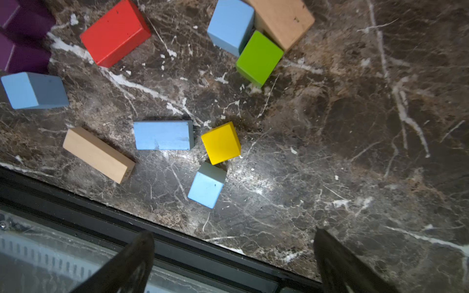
To face the blue cube at (232, 22) head-on, the hand should translate 2 mm left and 111 mm up.
The alignment correction needed for the yellow cube at (220, 139) in the gripper frame is 13 mm left and 23 mm up.
Laterally, the green cube at (261, 55) lies away from the gripper tips by 22 mm right.
Along the gripper's pointing direction, the yellow cube at (220, 139) lies ahead of the fingertips by 78 mm.
